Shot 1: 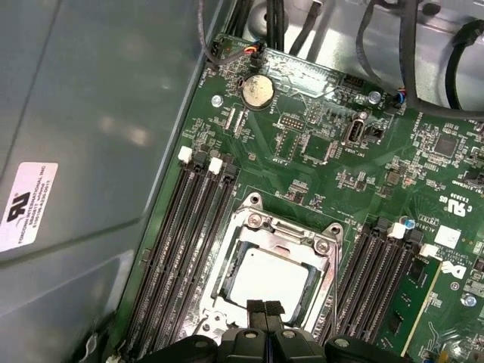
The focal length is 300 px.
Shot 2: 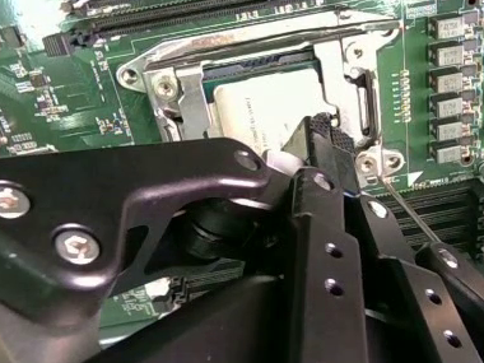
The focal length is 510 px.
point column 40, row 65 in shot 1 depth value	8.1 centimetres
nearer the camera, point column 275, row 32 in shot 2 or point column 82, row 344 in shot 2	point column 82, row 344 in shot 2
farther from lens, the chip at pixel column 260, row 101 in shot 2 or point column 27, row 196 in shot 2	the chip at pixel column 260, row 101 in shot 2
